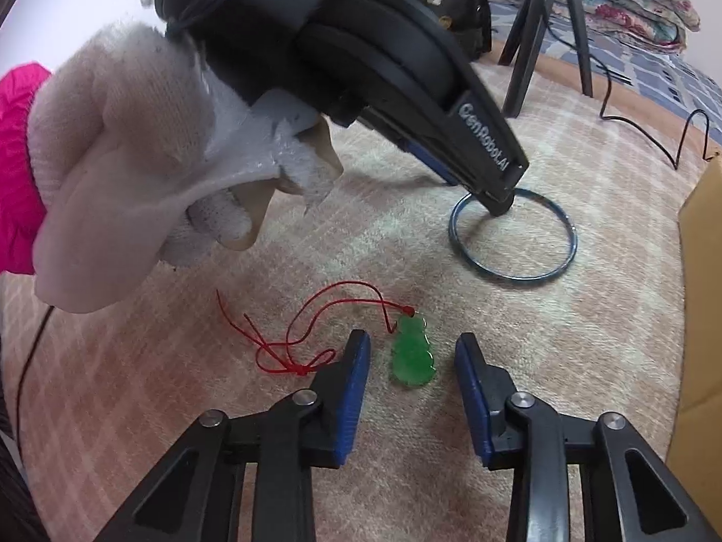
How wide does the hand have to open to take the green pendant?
1.6 centimetres.
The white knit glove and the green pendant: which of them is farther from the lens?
The green pendant.
